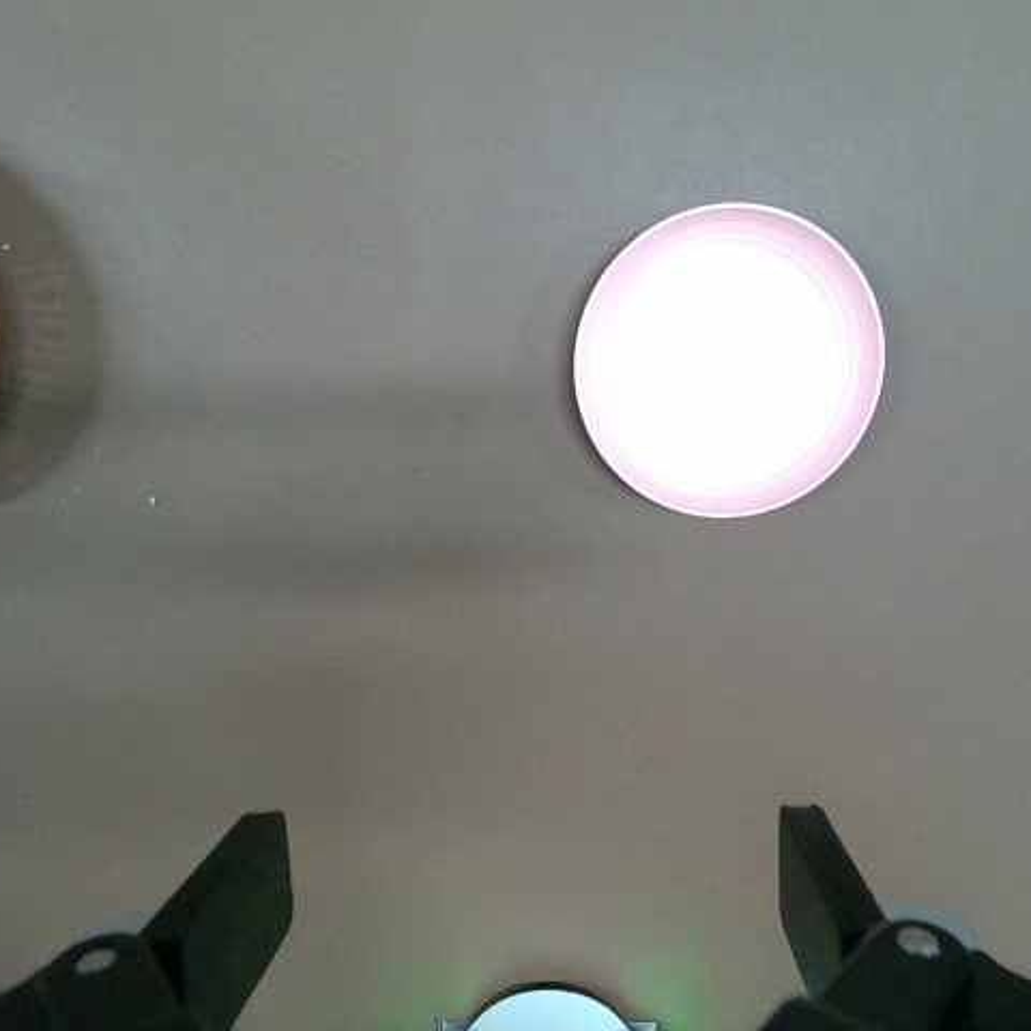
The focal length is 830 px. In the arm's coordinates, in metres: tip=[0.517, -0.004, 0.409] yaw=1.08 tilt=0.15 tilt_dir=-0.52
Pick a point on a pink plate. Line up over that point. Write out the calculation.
Pink plate: at (731, 359)
Spot straight below the gripper: (569, 448)
Offset right in the image: about 0.106 m
Offset up in the image: about 0.059 m
Image right, in the arm's axes = (cos(yaw), sin(yaw)) = (cos(1.08), sin(1.08)) = (0.471, 0.882)
Image up, in the arm's axes = (-sin(yaw), cos(yaw)) = (-0.882, 0.471)
Move = offset right * image right + offset up * image up = 0.106 * (0.471, 0.882) + 0.059 * (-0.882, 0.471) = (-0.002, 0.121) m
Goal = tip + move = (0.517, -0.004) + (-0.002, 0.121) = (0.515, 0.117) m
Length of the move = sqrt((-0.002)^2 + 0.121^2) = 0.121 m
Lined up before moving (within 0.02 m)? 0.121 >= 0.02, so no
